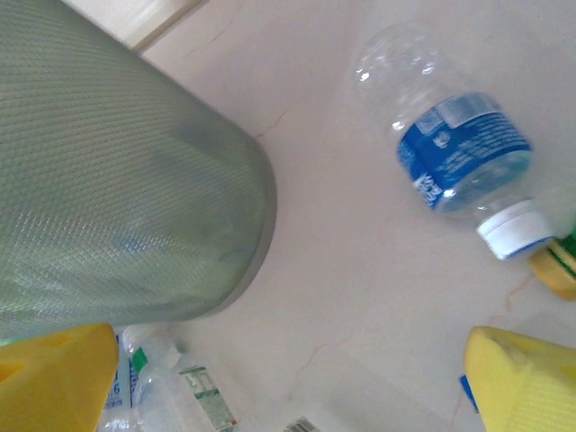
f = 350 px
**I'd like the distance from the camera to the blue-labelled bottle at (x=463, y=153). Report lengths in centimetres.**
18.7 centimeters from the camera.

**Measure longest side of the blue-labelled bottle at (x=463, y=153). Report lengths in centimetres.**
I'd guess 16.6 centimeters.

